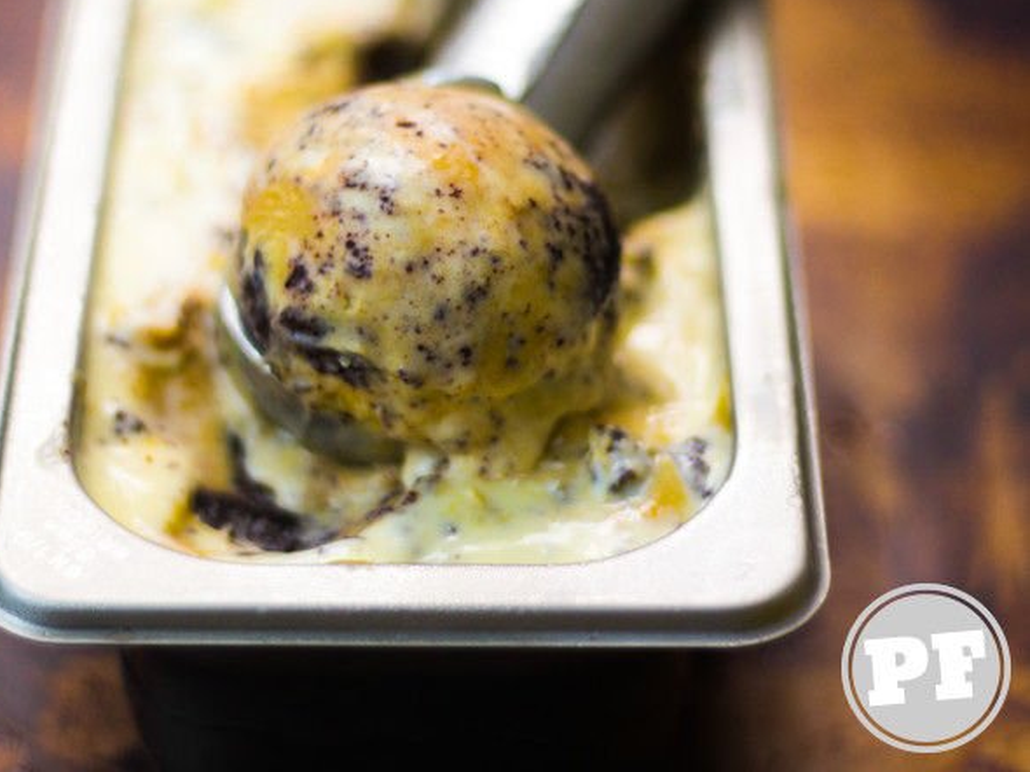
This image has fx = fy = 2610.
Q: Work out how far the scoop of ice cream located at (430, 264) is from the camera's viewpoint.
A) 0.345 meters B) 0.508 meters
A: A
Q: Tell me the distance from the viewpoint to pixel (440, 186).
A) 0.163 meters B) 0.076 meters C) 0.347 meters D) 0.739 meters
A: C
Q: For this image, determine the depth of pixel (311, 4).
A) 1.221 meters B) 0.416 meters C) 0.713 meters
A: B
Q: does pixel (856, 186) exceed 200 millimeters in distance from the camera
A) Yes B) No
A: A
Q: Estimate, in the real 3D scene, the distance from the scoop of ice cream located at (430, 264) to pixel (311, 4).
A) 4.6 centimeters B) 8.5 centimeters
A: B
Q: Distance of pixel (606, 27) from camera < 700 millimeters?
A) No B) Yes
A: B
